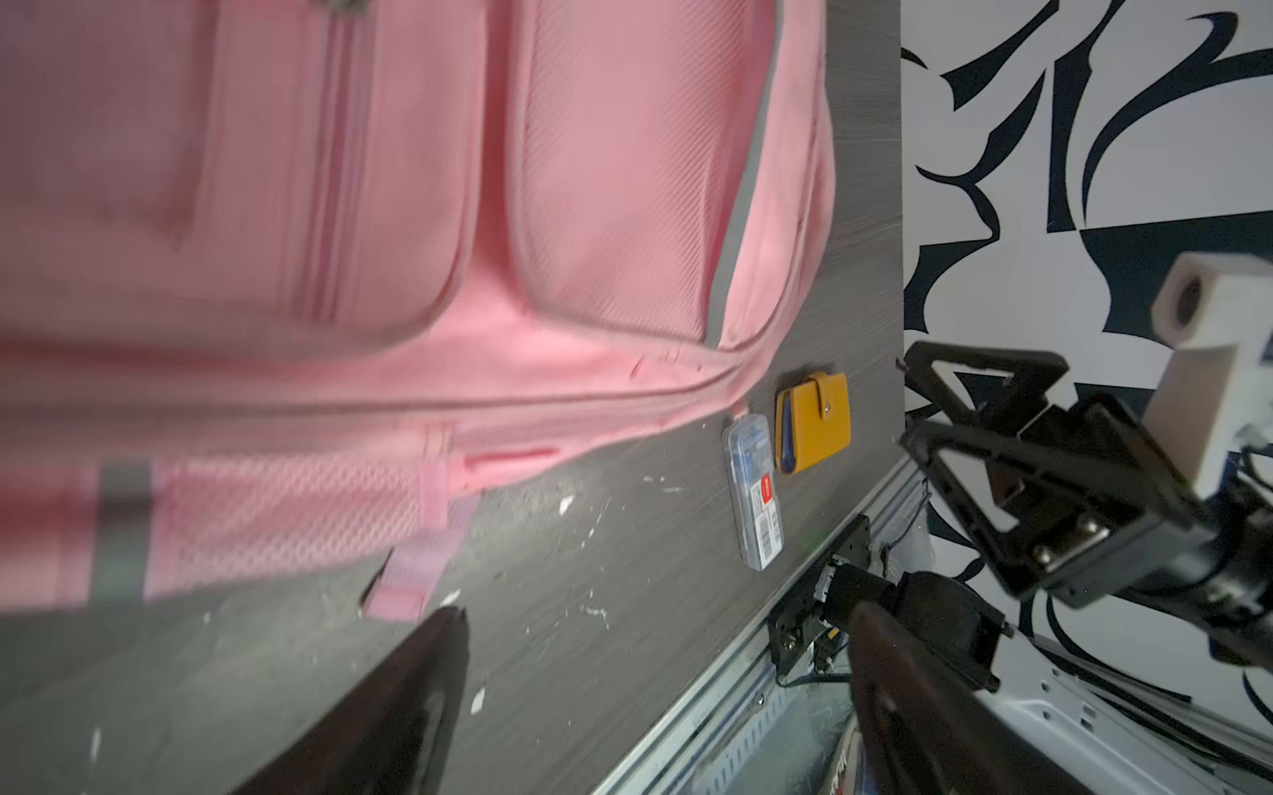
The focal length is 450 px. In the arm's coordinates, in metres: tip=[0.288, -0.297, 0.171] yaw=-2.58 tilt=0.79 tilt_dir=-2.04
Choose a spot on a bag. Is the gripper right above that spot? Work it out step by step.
Bag: pixel (404, 250)
Going straight down, the gripper lands at: (465, 500)
Gap right in the picture ≈ -0.022 m
Gap up in the picture ≈ 0.086 m
Picture right, in the arm's axes = (cos(yaw), sin(yaw)) = (cos(-2.58), sin(-2.58)) = (-0.846, -0.533)
Picture up, in the arm's axes = (-sin(yaw), cos(yaw)) = (0.533, -0.846)
Move = gap right × picture right + gap up × picture up = -0.022 × (-0.846, -0.533) + 0.086 × (0.533, -0.846) = (0.064, -0.061) m
Goal = tip + move = (0.288, -0.297) + (0.064, -0.061) = (0.352, -0.358) m
Distance to move = √(0.064² + (-0.061)²) = 0.088 m
Lined up (within 0.02 m)? 0.088 ≥ 0.02, so no
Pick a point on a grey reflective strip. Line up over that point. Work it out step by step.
Grey reflective strip: pixel (731, 244)
Going straight down, the gripper lands at: (465, 500)
Gap right in the picture ≈ 0.100 m
Gap up in the picture ≈ 0.098 m
Picture right, in the arm's axes = (cos(yaw), sin(yaw)) = (cos(-2.58), sin(-2.58)) = (-0.846, -0.533)
Picture up, in the arm's axes = (-sin(yaw), cos(yaw)) = (0.533, -0.846)
Move = gap right × picture right + gap up × picture up = 0.100 × (-0.846, -0.533) + 0.098 × (0.533, -0.846) = (-0.032, -0.136) m
Goal = tip + move = (0.288, -0.297) + (-0.032, -0.136) = (0.256, -0.433) m
Distance to move = √((-0.032)² + (-0.136)²) = 0.140 m
Lined up before moving (within 0.02 m)? 0.140 ≥ 0.02, so no
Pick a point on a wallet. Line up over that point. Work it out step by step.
Wallet: pixel (811, 415)
Going straight down, the gripper lands at: (465, 500)
Gap right in the picture ≈ 0.320 m
Gap up in the picture ≈ -0.008 m (as if seen from straight overhead; perspective puts the point's pixel above the landing spot)
Picture right, in the arm's axes = (cos(yaw), sin(yaw)) = (cos(-2.58), sin(-2.58)) = (-0.846, -0.533)
Picture up, in the arm's axes = (-sin(yaw), cos(yaw)) = (0.533, -0.846)
Move = gap right × picture right + gap up × picture up = 0.320 × (-0.846, -0.533) + (-0.008) × (0.533, -0.846) = (-0.275, -0.164) m
Goal = tip + move = (0.288, -0.297) + (-0.275, -0.164) = (0.013, -0.461) m
Distance to move = √((-0.275)² + (-0.164)²) = 0.320 m
Lined up before moving (within 0.02 m)? 0.320 ≥ 0.02, so no
